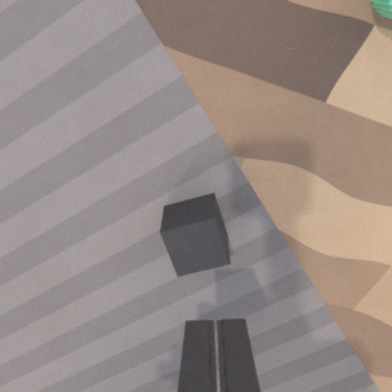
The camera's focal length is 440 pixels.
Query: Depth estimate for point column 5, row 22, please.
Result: ~0.182 meters
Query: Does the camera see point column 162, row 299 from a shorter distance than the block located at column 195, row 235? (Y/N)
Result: N
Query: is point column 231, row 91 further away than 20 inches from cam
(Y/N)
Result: N
